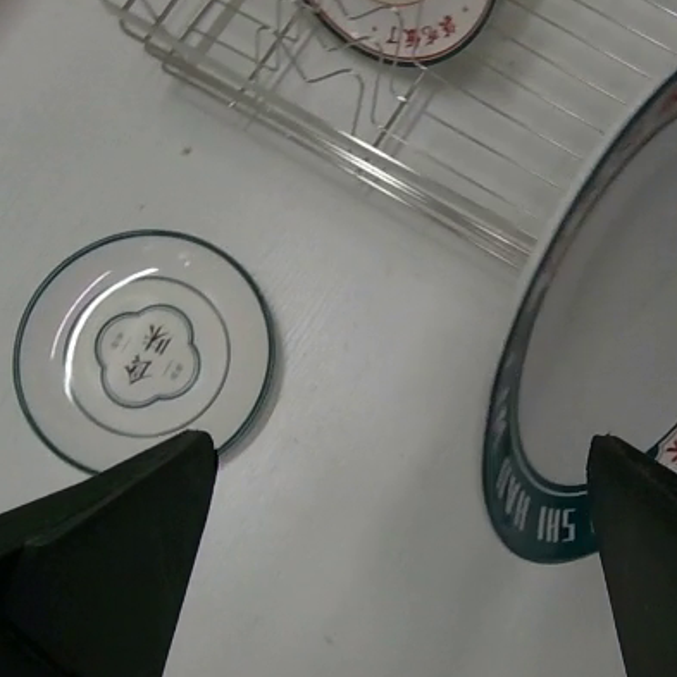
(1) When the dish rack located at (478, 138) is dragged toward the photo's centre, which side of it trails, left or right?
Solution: Right.
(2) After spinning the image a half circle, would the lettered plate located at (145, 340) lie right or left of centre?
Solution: Right.
